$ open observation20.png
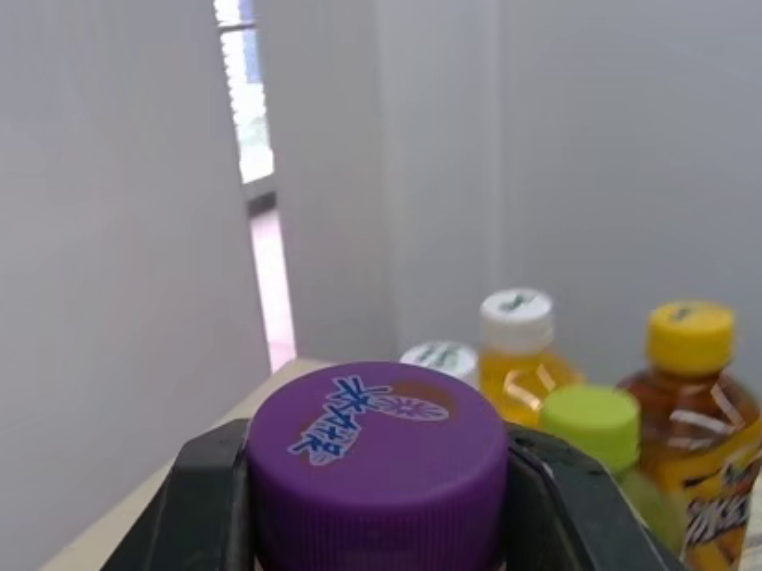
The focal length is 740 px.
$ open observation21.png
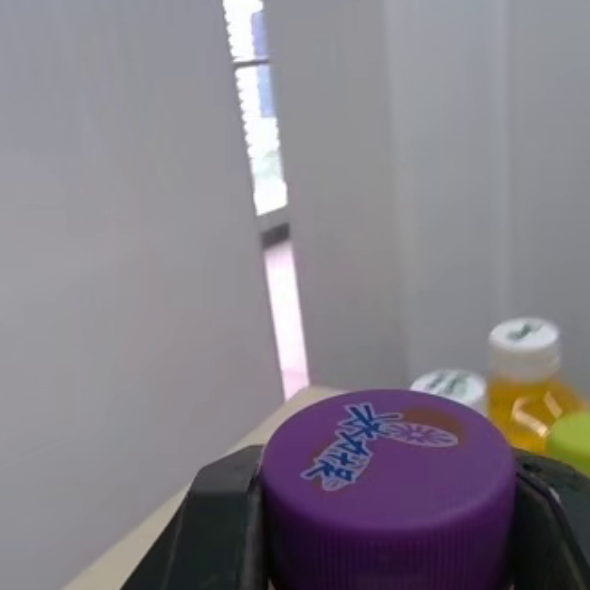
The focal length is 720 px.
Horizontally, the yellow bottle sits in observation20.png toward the right.
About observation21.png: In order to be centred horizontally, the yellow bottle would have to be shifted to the left.
